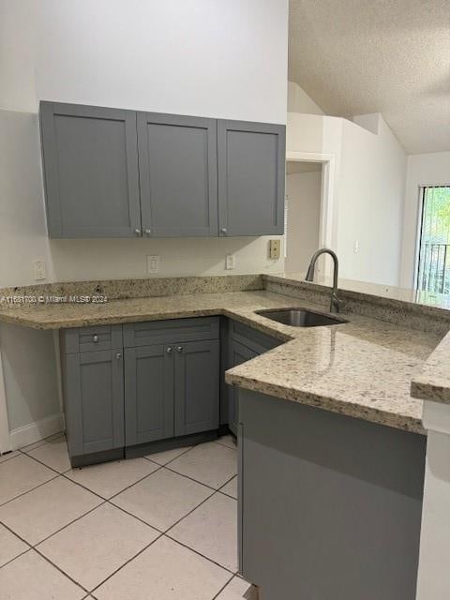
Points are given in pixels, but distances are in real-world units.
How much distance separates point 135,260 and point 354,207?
2.77 metres

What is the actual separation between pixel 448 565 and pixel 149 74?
112 inches

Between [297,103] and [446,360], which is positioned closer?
[446,360]

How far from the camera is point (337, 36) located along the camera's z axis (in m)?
3.68

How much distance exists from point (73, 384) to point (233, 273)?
143 cm

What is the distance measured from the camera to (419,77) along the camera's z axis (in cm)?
405

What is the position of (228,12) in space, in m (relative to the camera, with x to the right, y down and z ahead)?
(0.02, -1.92, 2.86)

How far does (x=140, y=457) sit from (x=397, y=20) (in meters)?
3.75

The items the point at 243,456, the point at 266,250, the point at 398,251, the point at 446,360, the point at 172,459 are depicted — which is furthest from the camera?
the point at 398,251

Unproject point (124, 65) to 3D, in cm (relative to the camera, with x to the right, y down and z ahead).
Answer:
(-62, -146, 265)

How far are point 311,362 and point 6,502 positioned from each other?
1.73 meters

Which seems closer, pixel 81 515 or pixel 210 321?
pixel 81 515

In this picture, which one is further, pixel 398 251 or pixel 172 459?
pixel 398 251

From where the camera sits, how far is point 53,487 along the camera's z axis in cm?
227

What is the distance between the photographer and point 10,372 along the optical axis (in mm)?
2621

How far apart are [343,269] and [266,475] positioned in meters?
3.61

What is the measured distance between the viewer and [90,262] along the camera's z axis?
9.23ft

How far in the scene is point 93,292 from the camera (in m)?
2.81

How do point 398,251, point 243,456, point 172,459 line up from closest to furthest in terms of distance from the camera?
point 243,456 → point 172,459 → point 398,251

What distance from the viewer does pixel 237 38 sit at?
291 centimetres

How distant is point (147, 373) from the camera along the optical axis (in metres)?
2.47

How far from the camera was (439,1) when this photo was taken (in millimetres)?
3127

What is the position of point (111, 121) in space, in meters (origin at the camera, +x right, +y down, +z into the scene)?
(-0.65, -1.02, 2.45)
